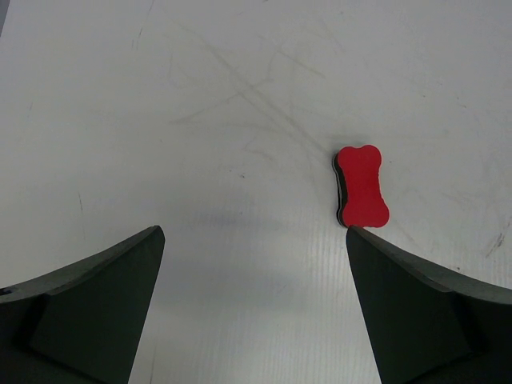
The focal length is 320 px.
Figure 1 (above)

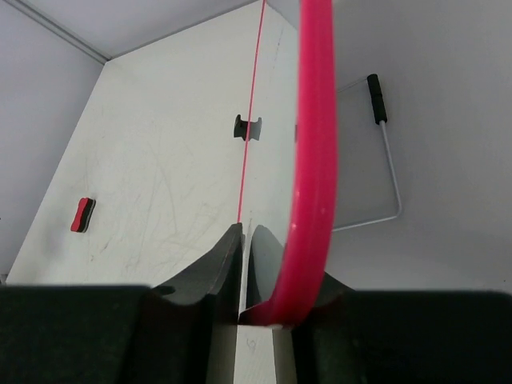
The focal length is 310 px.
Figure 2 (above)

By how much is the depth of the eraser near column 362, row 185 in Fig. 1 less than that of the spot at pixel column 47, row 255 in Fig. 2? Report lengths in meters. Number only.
0.455
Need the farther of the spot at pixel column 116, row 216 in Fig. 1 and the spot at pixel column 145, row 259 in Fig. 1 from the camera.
spot at pixel column 116, row 216 in Fig. 1
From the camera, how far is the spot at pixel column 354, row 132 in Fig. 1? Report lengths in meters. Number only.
0.289
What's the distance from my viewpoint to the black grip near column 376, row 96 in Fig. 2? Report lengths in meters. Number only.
0.296
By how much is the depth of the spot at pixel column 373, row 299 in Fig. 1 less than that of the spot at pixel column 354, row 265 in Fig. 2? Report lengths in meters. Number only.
0.145
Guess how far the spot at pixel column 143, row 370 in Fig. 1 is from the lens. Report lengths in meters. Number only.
0.265
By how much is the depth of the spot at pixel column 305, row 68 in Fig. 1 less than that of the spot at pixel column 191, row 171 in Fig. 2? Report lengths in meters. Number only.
0.161
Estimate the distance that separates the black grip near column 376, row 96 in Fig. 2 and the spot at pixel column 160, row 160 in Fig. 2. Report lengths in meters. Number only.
0.365
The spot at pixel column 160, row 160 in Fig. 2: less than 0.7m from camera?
Yes.
